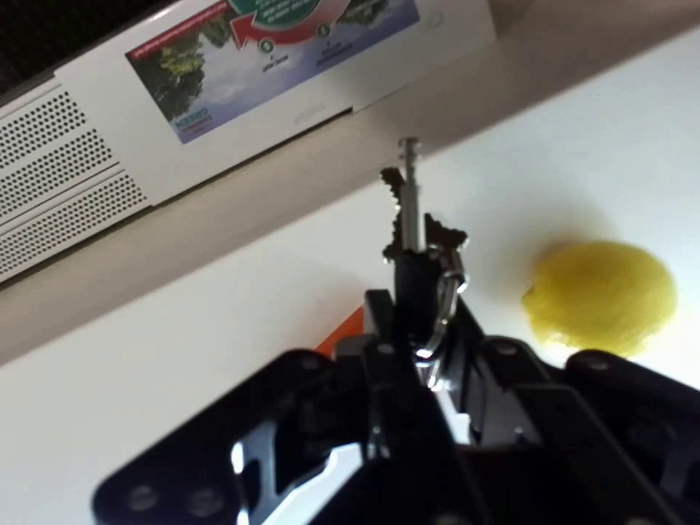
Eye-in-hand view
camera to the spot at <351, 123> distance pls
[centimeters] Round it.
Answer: 40 cm
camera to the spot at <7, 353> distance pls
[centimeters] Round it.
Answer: 30 cm
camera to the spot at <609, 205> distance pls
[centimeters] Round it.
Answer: 31 cm
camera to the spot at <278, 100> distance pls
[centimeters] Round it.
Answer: 40 cm
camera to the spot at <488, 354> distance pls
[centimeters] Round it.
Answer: 13 cm
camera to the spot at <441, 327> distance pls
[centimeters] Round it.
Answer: 14 cm
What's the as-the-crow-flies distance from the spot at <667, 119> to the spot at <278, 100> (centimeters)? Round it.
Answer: 25 cm
